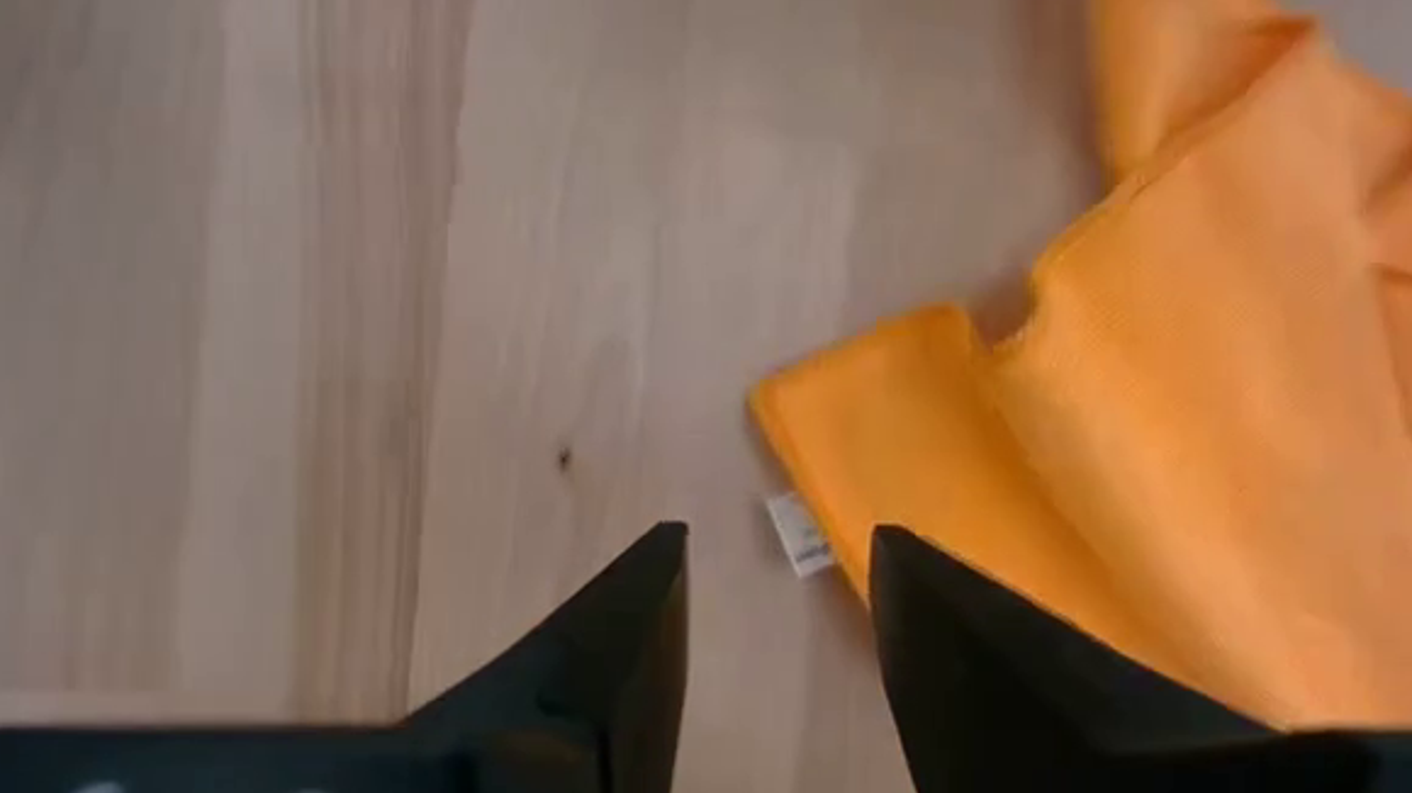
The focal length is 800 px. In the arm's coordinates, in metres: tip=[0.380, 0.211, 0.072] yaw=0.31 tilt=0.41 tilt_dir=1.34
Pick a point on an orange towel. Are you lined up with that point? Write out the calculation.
Orange towel: pixel (1203, 460)
Where the gripper would land: (695, 504)
Gap right in the image ~ 0.136 m
Gap up in the image ~ 0.011 m
Image right, in the arm's axes = (cos(yaw), sin(yaw)) = (cos(0.31), sin(0.31)) = (0.952, 0.305)
Image up, in the arm's axes = (-sin(yaw), cos(yaw)) = (-0.305, 0.952)
Move = gap right * image right + gap up * image up = 0.136 * (0.952, 0.305) + 0.011 * (-0.305, 0.952) = (0.126, 0.052) m
New position = tip + move = (0.380, 0.211) + (0.126, 0.052) = (0.506, 0.263) m
Distance to move = sqrt(0.126**2 + 0.052**2) = 0.136 m
Lined up (within 0.02 m)? 0.136 >= 0.02, so no
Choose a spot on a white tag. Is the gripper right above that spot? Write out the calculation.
White tag: pixel (809, 553)
Where the gripper would land: (695, 504)
Gap right in the image ~ 0.030 m
Gap up in the image ~ -0.013 m
Image right, in the arm's axes = (cos(yaw), sin(yaw)) = (cos(0.31), sin(0.31)) = (0.952, 0.305)
Image up, in the arm's axes = (-sin(yaw), cos(yaw)) = (-0.305, 0.952)
Move = gap right * image right + gap up * image up = 0.030 * (0.952, 0.305) + (-0.013) * (-0.305, 0.952) = (0.033, -0.003) m
New position = tip + move = (0.380, 0.211) + (0.033, -0.003) = (0.413, 0.208) m
Distance to move = sqrt(0.033**2 + (-0.003)**2) = 0.033 m
Lined up (within 0.02 m)? 0.033 >= 0.02, so no
